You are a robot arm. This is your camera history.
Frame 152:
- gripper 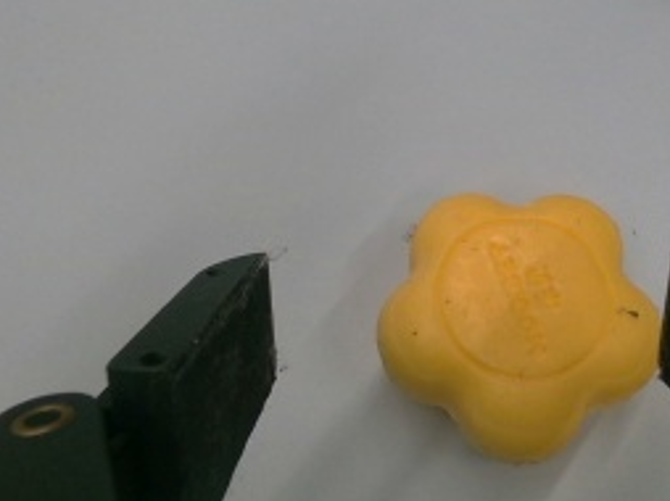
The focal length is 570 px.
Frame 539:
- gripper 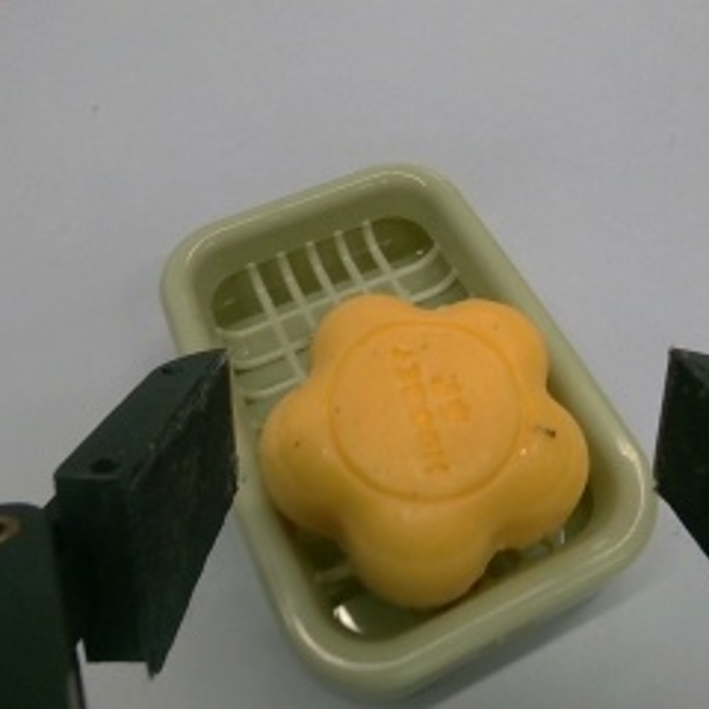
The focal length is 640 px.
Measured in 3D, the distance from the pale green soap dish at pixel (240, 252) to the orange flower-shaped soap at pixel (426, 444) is 0.08 m.
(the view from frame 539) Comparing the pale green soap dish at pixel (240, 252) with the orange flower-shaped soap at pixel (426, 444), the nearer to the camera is the orange flower-shaped soap.
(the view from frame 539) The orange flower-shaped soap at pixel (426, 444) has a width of 0.06 m.
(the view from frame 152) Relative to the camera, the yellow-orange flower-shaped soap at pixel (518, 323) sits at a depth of 0.12 m.
